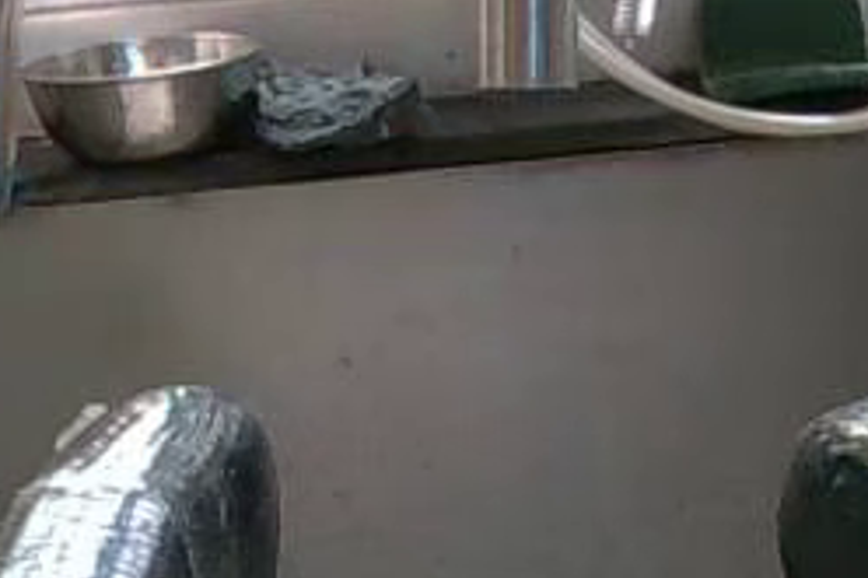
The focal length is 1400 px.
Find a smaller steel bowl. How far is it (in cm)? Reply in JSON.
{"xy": [152, 96], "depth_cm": 47.4}
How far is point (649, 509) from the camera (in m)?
0.56
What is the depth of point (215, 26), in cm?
51.6
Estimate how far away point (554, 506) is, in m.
0.55
